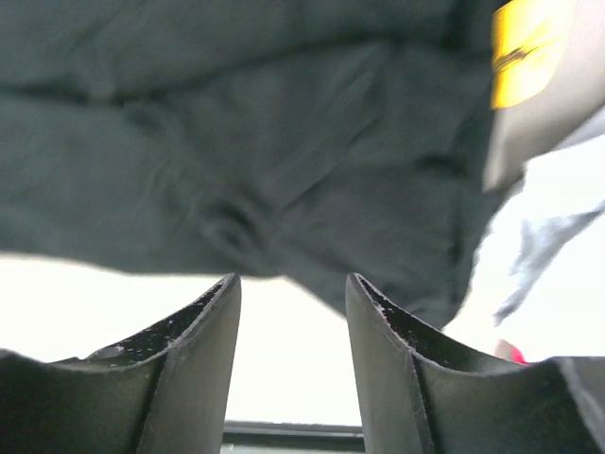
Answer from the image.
What's nearer the camera in this picture, point x=31, y=256 or point x=575, y=302? -> point x=575, y=302
What's the 3D distance point x=580, y=119 to point x=119, y=93 in cm? -> approximately 27.1 cm
Which is the closer of the two, point x=580, y=119 or point x=233, y=276? -> point x=233, y=276
Distance of point x=33, y=164 relative to point x=575, y=302 in cm? -> approximately 34.2 cm
Depth to point x=33, y=164, please. Answer in cm. -> approximately 24.3 cm
Checking: how far is point x=31, y=256 from point x=281, y=137 in cm? -> approximately 21.5 cm
Could you estimate how far point x=281, y=137 is from the camera in cm? -> approximately 22.6 cm
Depth estimate for point x=119, y=93, please. Answer in cm. -> approximately 21.8 cm
